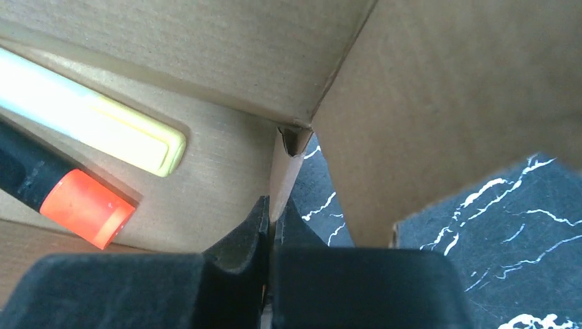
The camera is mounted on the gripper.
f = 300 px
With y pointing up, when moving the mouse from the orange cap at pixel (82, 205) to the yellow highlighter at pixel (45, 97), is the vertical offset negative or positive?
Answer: positive
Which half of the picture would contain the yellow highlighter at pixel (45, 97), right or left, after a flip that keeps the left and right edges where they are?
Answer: left
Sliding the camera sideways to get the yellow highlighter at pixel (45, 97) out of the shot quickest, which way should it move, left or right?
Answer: right
